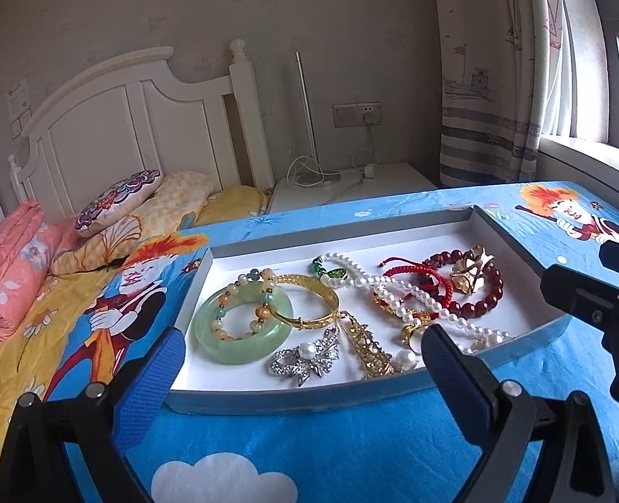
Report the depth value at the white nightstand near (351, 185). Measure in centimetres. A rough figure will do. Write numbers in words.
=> eighty-eight centimetres
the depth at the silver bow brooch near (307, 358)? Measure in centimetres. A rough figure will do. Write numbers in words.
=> eighteen centimetres
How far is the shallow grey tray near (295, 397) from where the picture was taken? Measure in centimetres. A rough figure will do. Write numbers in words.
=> fourteen centimetres
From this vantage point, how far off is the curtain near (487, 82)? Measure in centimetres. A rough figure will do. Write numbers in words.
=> fifty-nine centimetres
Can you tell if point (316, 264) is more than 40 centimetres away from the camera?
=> no
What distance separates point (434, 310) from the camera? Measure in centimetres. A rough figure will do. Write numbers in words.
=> nineteen centimetres
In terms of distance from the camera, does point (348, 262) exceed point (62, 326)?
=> no
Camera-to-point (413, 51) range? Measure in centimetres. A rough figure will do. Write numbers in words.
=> eighty-two centimetres
